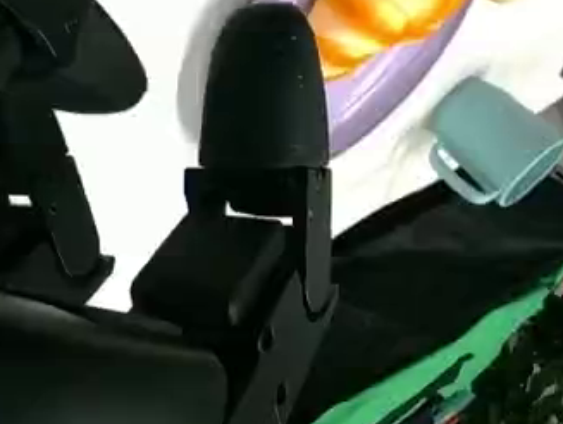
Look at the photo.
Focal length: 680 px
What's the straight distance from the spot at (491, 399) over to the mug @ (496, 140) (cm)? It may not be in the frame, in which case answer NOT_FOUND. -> 404.7 centimetres
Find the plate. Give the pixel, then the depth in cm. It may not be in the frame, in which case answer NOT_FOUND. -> (362, 102), 46.3 centimetres
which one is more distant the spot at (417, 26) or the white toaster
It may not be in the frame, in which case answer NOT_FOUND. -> NOT_FOUND
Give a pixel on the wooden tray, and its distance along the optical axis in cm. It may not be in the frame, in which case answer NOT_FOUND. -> NOT_FOUND
